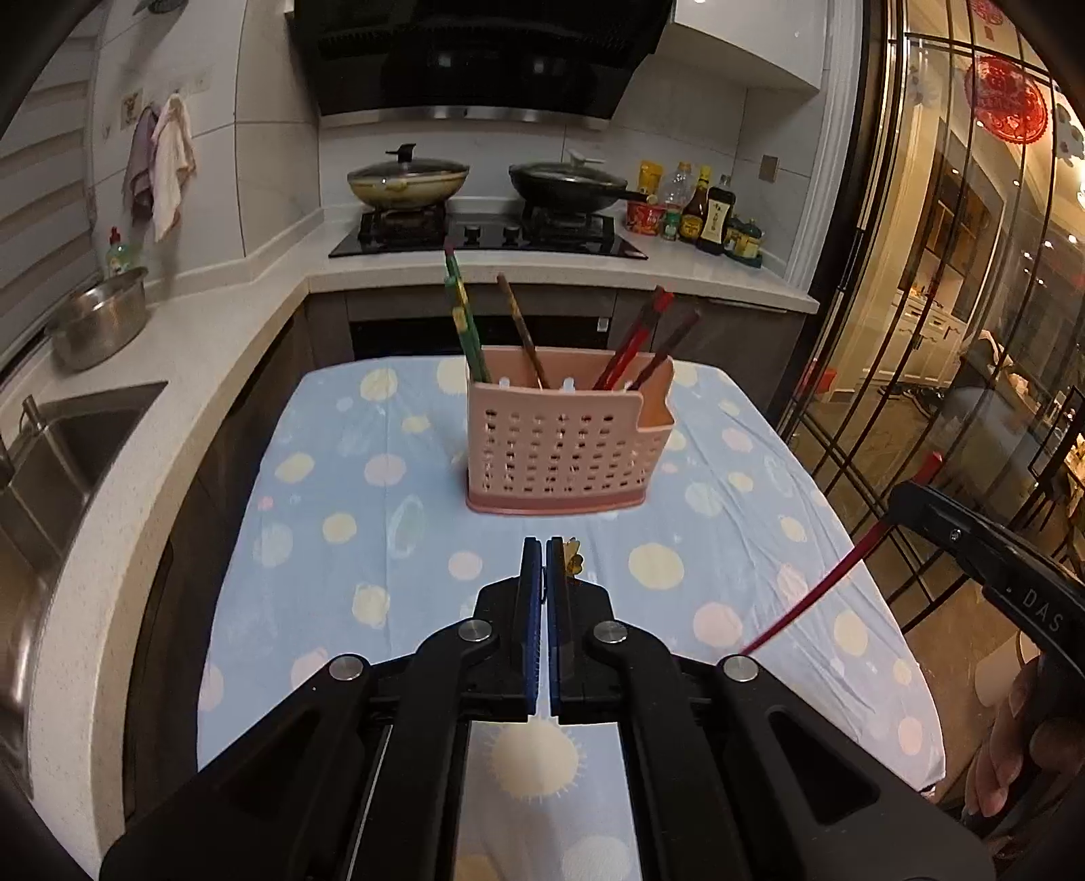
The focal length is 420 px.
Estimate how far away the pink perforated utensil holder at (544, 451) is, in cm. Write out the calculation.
Actual size ≈ 17.7 cm
Opposite edges: (468, 429), (669, 433)
Size in the image = √((669 − 468)² + (433 − 429)²) = 201 px
Depth = focal length × actual size / size in the image = 420 × 17.7 / 201 = 37.0 cm
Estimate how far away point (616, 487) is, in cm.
40.3
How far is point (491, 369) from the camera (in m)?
0.358
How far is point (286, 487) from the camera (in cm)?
37.7
